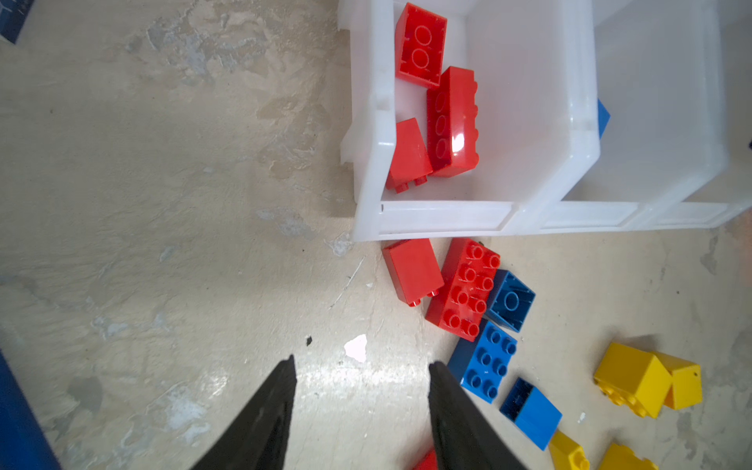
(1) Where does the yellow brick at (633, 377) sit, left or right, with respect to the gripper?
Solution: right
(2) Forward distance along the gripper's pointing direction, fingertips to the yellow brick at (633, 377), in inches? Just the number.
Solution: 3.3
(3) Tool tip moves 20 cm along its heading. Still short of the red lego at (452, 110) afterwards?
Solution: No
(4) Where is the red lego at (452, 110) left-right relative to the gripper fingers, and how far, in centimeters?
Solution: 6.2 to the right
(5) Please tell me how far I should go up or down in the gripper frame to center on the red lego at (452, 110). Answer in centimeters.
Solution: 7.4 up
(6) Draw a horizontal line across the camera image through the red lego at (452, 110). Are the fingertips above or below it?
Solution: Below
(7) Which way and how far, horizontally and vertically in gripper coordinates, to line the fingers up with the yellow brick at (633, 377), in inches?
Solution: 9.1 to the right, 4.7 down
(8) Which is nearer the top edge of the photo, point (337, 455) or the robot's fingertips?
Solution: The robot's fingertips
